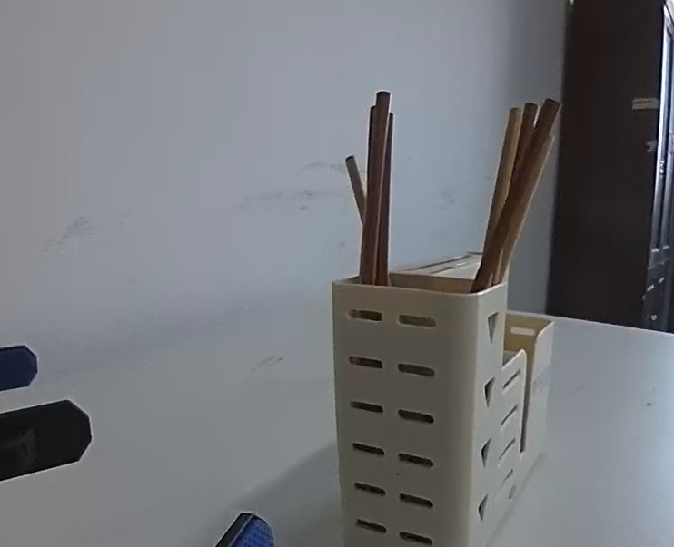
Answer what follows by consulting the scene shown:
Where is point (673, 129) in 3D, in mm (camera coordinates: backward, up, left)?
(-2232, 751, -1510)

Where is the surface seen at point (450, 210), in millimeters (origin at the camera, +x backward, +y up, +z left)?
(-1590, 184, -319)

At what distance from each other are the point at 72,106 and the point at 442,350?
733 millimetres

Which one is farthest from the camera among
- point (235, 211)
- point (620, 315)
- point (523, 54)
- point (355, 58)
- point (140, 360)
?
point (620, 315)

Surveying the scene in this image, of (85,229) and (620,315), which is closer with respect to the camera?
(85,229)

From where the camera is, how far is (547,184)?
2151 millimetres

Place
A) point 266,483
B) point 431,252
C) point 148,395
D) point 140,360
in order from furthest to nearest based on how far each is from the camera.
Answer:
point 431,252 > point 140,360 > point 148,395 > point 266,483

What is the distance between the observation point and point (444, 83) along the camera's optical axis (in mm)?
1489

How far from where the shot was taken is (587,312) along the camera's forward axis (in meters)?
2.184

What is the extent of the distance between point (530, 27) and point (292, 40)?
1223mm

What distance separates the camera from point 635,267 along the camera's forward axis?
2031 millimetres

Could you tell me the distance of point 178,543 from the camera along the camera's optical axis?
0.323m

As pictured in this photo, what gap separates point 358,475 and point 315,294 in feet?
3.033

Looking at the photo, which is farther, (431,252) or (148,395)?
(431,252)

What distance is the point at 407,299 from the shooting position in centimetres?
24.0

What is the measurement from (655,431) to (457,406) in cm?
33.5

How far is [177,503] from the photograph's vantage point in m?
0.371

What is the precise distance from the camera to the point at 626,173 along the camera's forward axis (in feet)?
6.600

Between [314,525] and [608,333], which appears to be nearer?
[314,525]

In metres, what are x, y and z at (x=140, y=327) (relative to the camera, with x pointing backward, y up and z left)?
(-0.866, -0.074, 0.322)

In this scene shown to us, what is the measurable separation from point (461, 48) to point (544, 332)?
1391 millimetres

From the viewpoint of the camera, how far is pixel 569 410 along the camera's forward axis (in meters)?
0.508

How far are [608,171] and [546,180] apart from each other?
0.852ft
